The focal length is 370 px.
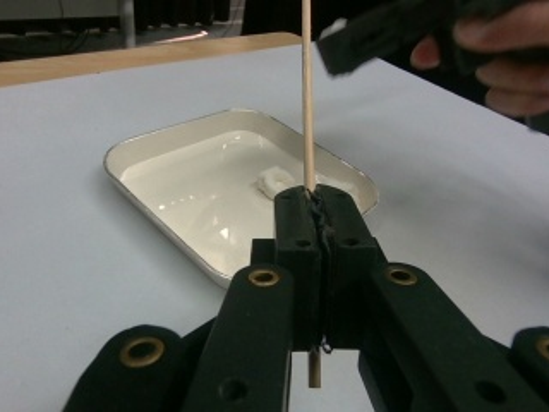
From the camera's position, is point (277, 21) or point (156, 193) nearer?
point (156, 193)

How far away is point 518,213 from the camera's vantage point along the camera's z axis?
32.2 cm

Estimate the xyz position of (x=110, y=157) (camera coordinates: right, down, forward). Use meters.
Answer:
(-0.106, -0.032, 0.240)

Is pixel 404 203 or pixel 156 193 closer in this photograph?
pixel 156 193

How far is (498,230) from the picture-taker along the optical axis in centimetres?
29.6

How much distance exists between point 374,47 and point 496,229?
0.623ft

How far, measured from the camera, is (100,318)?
0.176 meters

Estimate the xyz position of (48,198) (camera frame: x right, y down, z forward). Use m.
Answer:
(-0.139, -0.005, 0.227)

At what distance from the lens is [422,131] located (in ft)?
1.341

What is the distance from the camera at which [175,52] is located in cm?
48.7

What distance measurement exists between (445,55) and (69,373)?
25.3 centimetres

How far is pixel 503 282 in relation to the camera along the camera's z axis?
0.251 metres

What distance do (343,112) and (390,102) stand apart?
3.41 inches

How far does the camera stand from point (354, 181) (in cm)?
28.2

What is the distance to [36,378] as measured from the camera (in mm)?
151

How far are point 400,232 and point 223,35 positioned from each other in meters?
2.189

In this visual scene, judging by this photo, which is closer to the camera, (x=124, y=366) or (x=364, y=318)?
(x=124, y=366)
